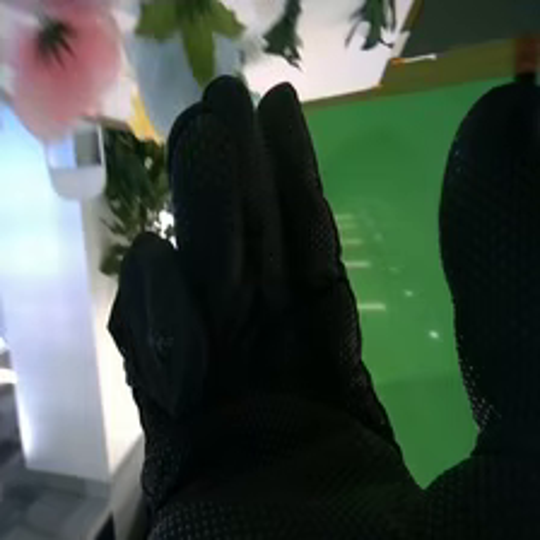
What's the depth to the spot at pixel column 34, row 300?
255cm
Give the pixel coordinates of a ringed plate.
This photo doesn't show any ringed plate.
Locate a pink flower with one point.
column 66, row 66
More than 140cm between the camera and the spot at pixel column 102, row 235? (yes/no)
yes
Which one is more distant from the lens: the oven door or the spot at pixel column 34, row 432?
I don't see the oven door anywhere in the frame.
